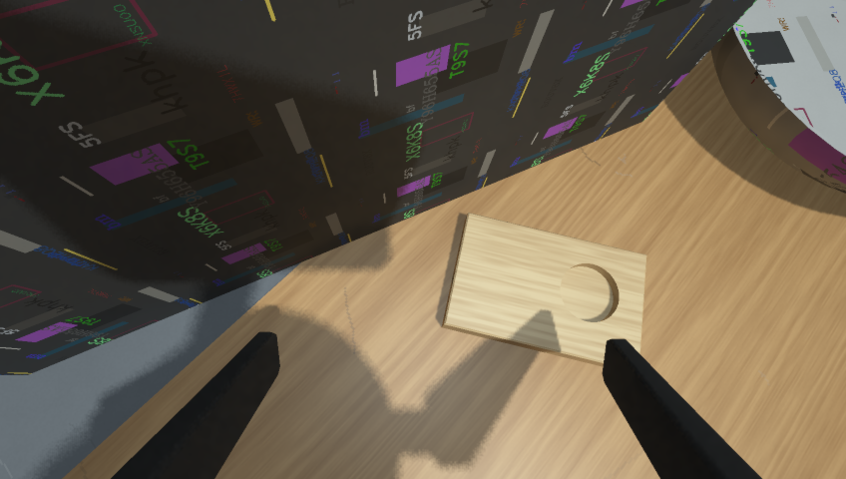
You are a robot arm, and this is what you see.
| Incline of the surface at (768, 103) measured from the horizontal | 79 deg |
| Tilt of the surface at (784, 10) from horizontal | 0 deg |
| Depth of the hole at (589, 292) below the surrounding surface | 0.4 centimetres |
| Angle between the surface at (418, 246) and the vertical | 90 deg |
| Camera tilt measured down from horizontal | 71 deg |
